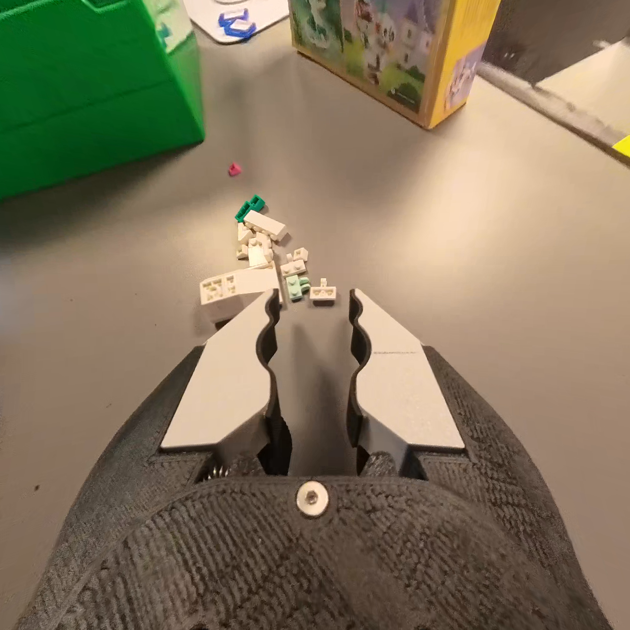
Prompt: Tell me the distance between the camera and the spot at (45,336).
A) 19 centimetres
B) 33 centimetres
Response: A

Prompt: What distance separates the spot at (205,24) from the camera?
A) 33 centimetres
B) 77 centimetres
C) 50 centimetres
Response: A

Prompt: Going by depth from the camera, is the spot at (11,489) the nearer one relative to the spot at (438,98)?
A) No
B) Yes
Response: B

Prompt: How much distance separates the camera from the spot at (122,336)?
A) 18 centimetres
B) 11 centimetres
Response: A

Prompt: Not the pixel distance, the real one: how far is the spot at (33,52) from the spot at (205,24)?
A) 26 centimetres
B) 52 centimetres
Response: A

Prompt: Please report the distance between the lens and the spot at (33,52).
A) 17 centimetres
B) 9 centimetres
Response: A

Prompt: Tell me how far into the scene the spot at (116,358) sits, measured from the camera.
A) 35 centimetres
B) 9 centimetres
C) 17 centimetres
Response: C

